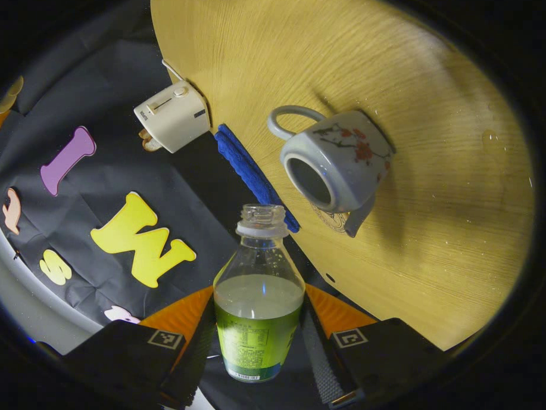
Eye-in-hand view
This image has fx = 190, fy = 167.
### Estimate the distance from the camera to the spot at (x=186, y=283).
59.2 centimeters

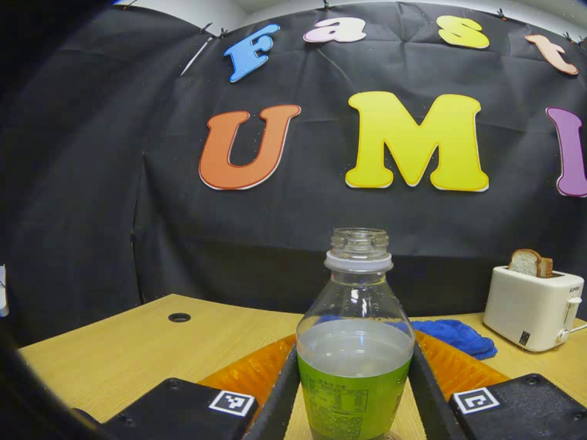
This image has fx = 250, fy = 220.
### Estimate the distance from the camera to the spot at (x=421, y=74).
47.8 centimeters

